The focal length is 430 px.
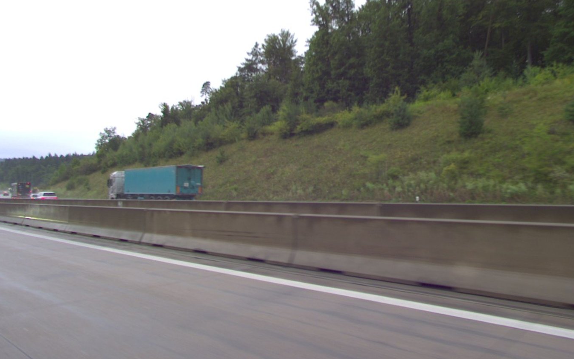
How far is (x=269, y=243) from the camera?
8.96 metres

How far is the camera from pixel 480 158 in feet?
103

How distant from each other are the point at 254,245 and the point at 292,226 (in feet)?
3.76

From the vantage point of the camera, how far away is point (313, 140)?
5011 cm

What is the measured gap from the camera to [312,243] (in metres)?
8.20

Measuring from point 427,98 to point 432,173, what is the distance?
23.0 meters

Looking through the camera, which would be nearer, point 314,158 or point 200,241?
point 200,241

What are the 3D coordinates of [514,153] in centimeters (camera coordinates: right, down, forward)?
(1631, -178, 3029)

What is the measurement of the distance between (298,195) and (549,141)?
20.5 meters

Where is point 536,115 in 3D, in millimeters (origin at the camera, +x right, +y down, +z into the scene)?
(19592, -4891, 33192)

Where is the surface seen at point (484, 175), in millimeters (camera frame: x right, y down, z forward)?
(13846, -296, 29695)

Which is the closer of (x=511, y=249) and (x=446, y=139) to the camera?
(x=511, y=249)

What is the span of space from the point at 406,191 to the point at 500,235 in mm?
27075

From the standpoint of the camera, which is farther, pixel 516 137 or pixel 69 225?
pixel 516 137

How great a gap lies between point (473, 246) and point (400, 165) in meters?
30.3

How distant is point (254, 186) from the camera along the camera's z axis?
46506 mm

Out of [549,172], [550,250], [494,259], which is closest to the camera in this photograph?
[550,250]

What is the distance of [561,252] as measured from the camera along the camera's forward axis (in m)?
5.38

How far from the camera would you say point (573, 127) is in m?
29.8

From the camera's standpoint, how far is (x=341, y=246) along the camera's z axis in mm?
7685

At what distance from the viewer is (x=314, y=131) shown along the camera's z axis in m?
51.1

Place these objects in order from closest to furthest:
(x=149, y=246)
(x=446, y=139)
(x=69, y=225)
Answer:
(x=149, y=246)
(x=69, y=225)
(x=446, y=139)

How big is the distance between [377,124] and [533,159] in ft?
61.6
